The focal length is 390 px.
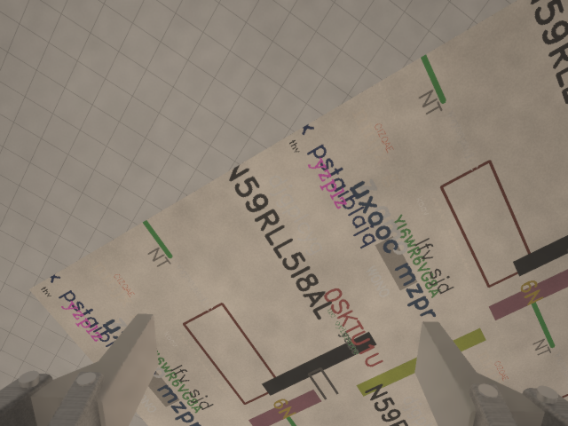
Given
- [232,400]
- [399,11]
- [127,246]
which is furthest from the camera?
[232,400]

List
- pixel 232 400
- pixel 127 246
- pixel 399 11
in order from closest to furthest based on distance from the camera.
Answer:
pixel 399 11
pixel 127 246
pixel 232 400

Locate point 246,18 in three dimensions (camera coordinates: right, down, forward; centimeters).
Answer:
(-1.6, -8.0, 16.2)

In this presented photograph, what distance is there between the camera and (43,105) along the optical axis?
6.77 inches

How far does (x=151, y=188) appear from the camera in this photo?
183 mm

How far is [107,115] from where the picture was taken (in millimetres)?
173

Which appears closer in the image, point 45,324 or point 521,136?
point 521,136

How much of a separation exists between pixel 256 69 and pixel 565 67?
13.2cm

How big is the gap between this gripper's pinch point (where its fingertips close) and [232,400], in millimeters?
105

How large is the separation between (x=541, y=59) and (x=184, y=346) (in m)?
0.217

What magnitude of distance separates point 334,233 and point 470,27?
0.347 feet

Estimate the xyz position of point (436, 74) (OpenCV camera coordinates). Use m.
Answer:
(0.065, -0.059, 0.168)

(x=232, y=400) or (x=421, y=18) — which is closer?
(x=421, y=18)

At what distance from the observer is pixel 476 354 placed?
0.211 metres

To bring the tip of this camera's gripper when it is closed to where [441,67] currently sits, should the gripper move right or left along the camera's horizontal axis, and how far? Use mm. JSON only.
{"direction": "right", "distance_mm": 66}

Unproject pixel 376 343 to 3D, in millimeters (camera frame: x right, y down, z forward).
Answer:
(49, 69, 209)

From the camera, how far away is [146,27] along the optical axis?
163 millimetres

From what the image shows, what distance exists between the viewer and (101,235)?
0.625ft

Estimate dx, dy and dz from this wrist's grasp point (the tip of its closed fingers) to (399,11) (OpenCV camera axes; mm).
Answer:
(47, -129, 22)

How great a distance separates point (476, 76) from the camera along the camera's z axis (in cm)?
16.8

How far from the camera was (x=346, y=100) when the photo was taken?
171 millimetres

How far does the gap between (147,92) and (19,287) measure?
0.121m

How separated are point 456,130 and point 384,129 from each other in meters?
0.032

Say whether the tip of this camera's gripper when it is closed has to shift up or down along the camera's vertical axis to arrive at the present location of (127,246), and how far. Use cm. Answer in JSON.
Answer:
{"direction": "up", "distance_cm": 3.0}

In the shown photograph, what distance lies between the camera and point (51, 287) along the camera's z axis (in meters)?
0.199
